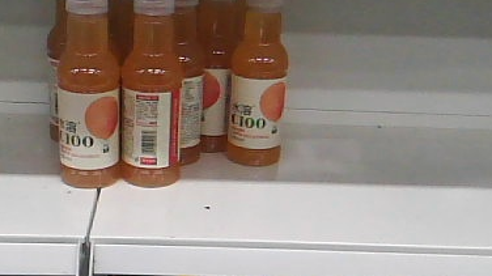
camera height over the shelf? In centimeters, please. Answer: Approximately 30.8 cm.
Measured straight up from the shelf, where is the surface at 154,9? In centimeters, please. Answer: Approximately 18.3 cm.
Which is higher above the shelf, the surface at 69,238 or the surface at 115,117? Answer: The surface at 115,117.
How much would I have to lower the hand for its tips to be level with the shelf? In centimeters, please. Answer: Approximately 23.0 cm.
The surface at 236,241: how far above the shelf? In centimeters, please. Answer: Approximately 0.0 cm.
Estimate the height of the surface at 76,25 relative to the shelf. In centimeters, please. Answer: Approximately 16.7 cm.
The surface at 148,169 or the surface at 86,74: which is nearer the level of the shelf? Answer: The surface at 148,169.
